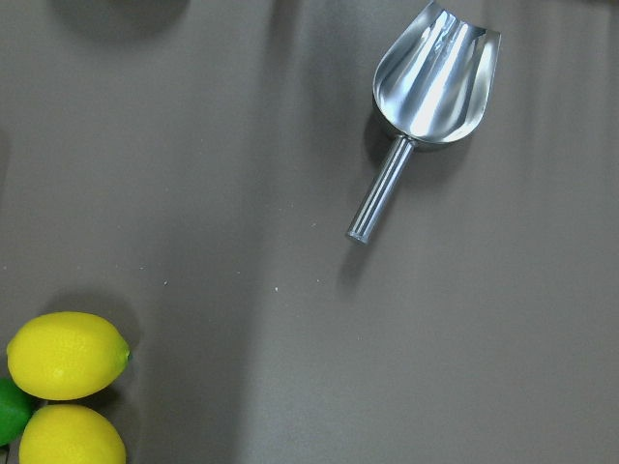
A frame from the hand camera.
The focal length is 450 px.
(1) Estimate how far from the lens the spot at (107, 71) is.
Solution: Approx. 16.2 inches
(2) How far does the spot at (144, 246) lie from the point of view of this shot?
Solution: Approx. 15.7 inches
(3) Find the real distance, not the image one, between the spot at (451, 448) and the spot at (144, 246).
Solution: Approx. 12.7 inches
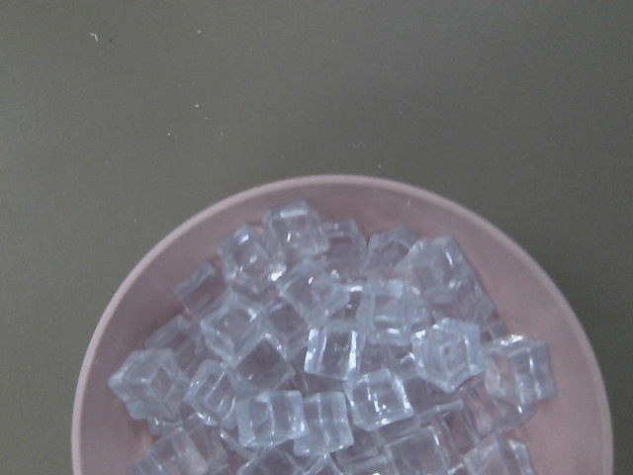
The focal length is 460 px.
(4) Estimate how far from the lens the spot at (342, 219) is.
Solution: Approx. 8.0 inches
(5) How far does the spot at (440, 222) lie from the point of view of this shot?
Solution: Approx. 7.3 inches
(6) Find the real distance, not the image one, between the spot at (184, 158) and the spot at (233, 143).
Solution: Approx. 1.3 inches
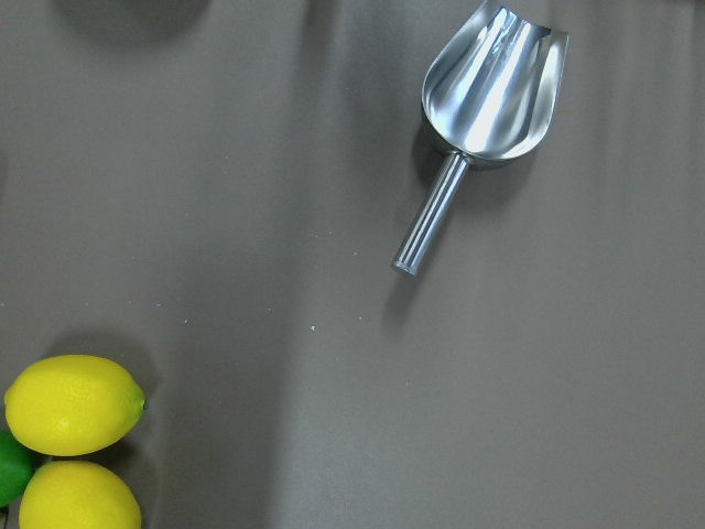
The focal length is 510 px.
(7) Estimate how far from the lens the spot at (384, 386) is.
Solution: Approx. 15.5 inches
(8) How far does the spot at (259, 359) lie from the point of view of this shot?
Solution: Approx. 15.4 inches
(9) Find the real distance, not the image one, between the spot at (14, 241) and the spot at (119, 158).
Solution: Approx. 4.1 inches
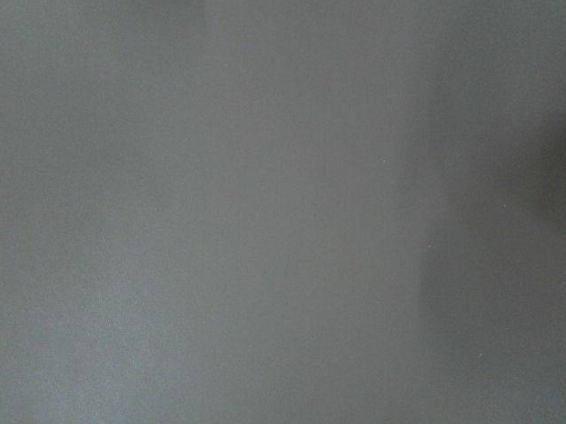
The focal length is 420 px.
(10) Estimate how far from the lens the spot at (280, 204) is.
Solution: Approx. 11.6 inches
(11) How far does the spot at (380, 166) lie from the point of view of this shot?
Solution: Approx. 11.4 inches
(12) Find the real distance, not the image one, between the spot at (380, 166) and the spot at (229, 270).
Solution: Approx. 5.1 inches
